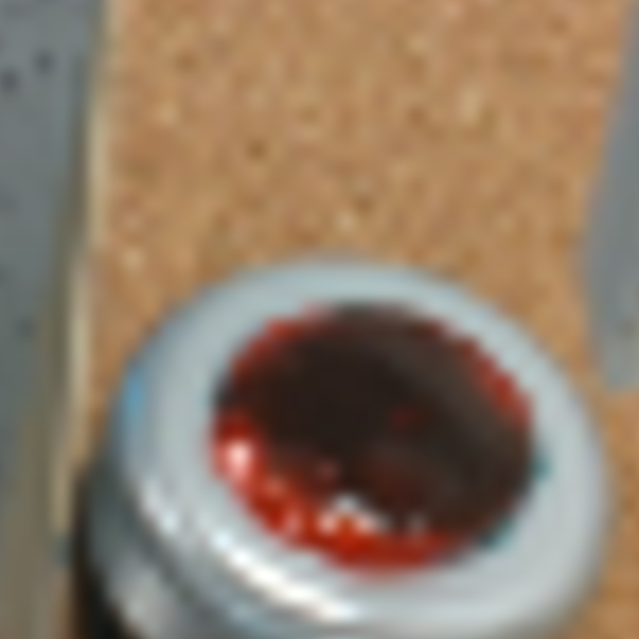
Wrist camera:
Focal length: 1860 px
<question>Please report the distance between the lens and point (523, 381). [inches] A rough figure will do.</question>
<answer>approximately 10in</answer>
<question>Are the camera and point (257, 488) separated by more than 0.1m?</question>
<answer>yes</answer>
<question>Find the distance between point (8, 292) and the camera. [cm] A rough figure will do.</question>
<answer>approximately 136cm</answer>
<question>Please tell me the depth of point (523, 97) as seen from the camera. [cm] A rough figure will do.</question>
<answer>approximately 36cm</answer>
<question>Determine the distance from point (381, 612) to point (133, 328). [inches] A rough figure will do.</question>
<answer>approximately 4in</answer>
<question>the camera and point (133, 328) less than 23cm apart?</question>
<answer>no</answer>
